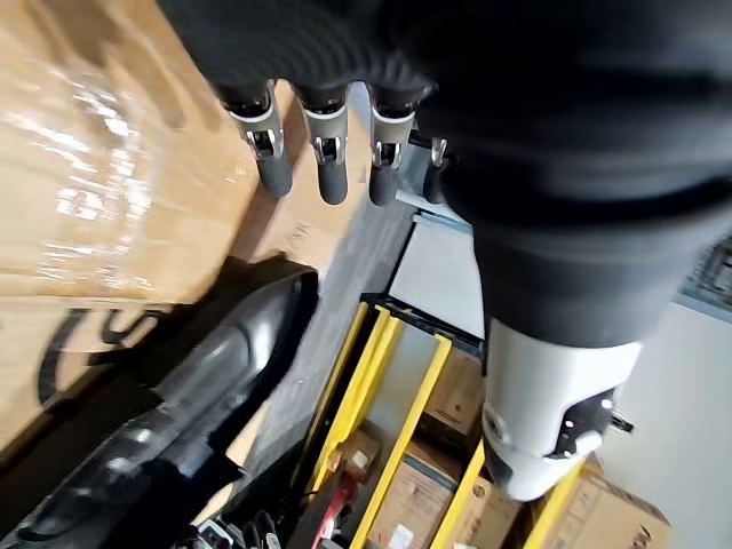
foreground pick, the surface at (61, 85) vs the surface at (65, 301)	surface at (61, 85)
the surface at (86, 137) distance from viewpoint (mm)	171
nearest to cam (the surface at (239, 86)|the surface at (341, 144))	surface at (239, 86)
the surface at (184, 370) depth (from camera) (mm)	286
camera depth of the surface at (93, 28) (mm)	154
range the surface at (93, 28) to the surface at (239, 86) (mm)	128
